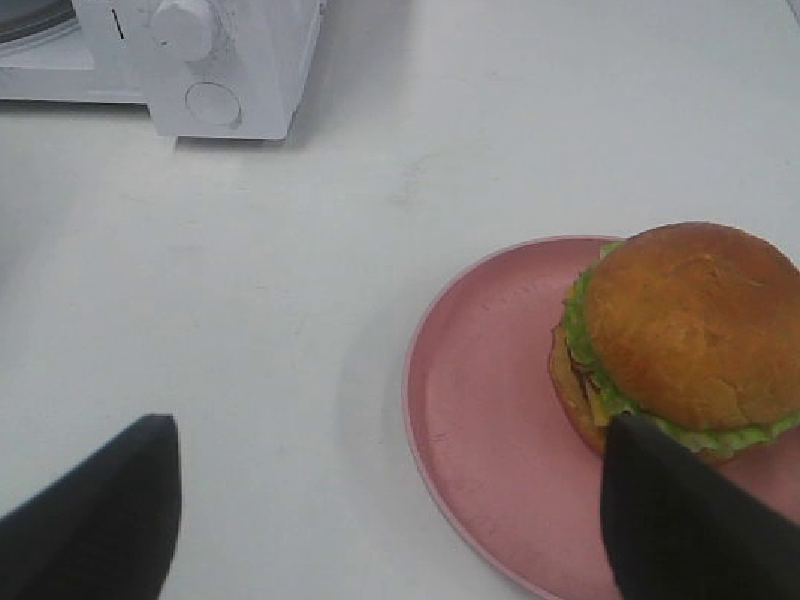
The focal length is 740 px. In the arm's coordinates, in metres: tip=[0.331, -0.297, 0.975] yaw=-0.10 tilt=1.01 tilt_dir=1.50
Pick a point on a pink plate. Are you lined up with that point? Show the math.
Pink plate: pixel (497, 436)
Going straight down, the gripper lands: below the picture
Offset right in the picture ~ 0.051 m
Offset up in the picture ~ 0.116 m
Picture right, in the arm's axes = (cos(yaw), sin(yaw)) = (cos(-0.10), sin(-0.10)) = (0.995, -0.100)
Picture up, in the arm's axes = (-sin(yaw), cos(yaw)) = (0.100, 0.995)
Move = offset right * picture right + offset up * picture up = 0.051 * (0.995, -0.100) + 0.116 * (0.100, 0.995) = (0.062, 0.110) m
Goal = tip + move = (0.331, -0.297) + (0.062, 0.110) = (0.393, -0.187) m
Length of the move = sqrt(0.062**2 + 0.110**2) = 0.126 m
Lined up (within 0.02 m)? 0.126 >= 0.02, so no
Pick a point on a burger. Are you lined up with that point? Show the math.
Burger: pixel (700, 331)
Going straight down, the gripper lands: below the picture
Offset right in the picture ~ 0.128 m
Offset up in the picture ~ 0.121 m
Picture right, in the arm's axes = (cos(yaw), sin(yaw)) = (cos(-0.10), sin(-0.10)) = (0.995, -0.100)
Picture up, in the arm's axes = (-sin(yaw), cos(yaw)) = (0.100, 0.995)
Move = offset right * picture right + offset up * picture up = 0.128 * (0.995, -0.100) + 0.121 * (0.100, 0.995) = (0.139, 0.108) m
Goal = tip + move = (0.331, -0.297) + (0.139, 0.108) = (0.470, -0.189) m
Length of the move = sqrt(0.139**2 + 0.108**2) = 0.176 m
Lined up (within 0.02 m)? 0.176 >= 0.02, so no
